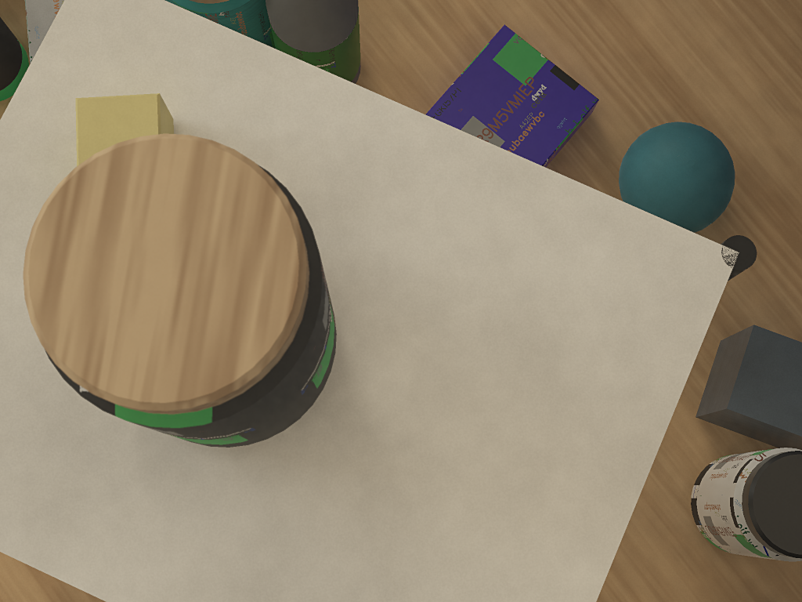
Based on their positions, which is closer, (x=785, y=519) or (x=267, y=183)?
(x=267, y=183)

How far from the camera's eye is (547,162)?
0.751 metres

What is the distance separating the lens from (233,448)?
1.455ft

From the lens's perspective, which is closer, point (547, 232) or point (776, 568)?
point (547, 232)

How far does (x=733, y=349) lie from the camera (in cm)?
71.2

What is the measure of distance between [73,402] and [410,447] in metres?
0.130

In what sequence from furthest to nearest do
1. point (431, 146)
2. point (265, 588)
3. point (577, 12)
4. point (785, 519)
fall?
point (577, 12) > point (785, 519) > point (431, 146) > point (265, 588)

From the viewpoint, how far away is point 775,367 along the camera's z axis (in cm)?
68.2

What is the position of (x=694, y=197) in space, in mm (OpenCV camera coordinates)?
(177, -62, 702)

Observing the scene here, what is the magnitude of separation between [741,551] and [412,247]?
0.337 m

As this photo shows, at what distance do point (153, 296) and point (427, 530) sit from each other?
0.567ft

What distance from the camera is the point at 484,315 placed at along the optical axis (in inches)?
17.88

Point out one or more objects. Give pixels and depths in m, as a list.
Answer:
- jar (182,291): 0.312 m
- ball (678,175): 0.699 m

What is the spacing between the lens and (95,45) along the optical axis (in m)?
0.470

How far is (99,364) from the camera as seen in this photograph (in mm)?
308

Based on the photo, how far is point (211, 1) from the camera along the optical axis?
2.169 ft

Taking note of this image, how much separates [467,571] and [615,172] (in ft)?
1.312

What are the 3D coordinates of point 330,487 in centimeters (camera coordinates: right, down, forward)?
(-2.7, 7.1, 44.2)
